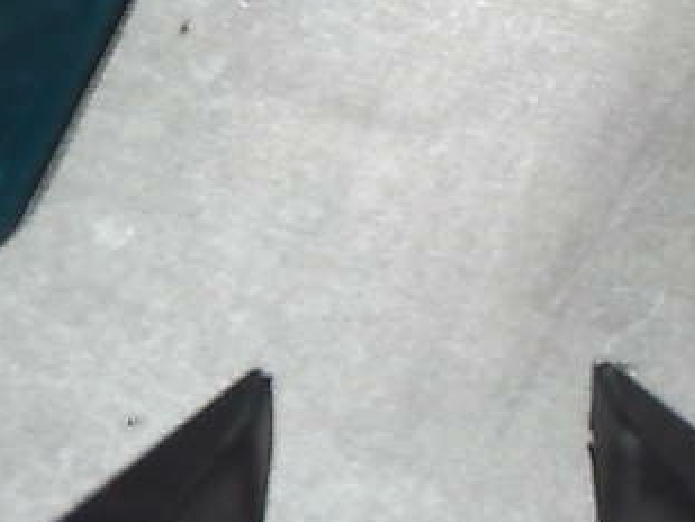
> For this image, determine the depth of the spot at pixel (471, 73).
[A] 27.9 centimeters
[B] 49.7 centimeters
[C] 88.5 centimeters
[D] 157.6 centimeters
A
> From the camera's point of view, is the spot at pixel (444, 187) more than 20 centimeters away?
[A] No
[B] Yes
B
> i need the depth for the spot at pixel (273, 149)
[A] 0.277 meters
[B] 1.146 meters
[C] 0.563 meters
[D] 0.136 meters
A
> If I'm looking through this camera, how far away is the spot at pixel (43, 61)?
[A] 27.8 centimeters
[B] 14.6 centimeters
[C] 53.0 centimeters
A
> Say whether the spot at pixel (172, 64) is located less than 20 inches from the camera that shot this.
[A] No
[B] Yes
B
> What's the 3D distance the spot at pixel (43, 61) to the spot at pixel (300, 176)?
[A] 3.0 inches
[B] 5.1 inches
A
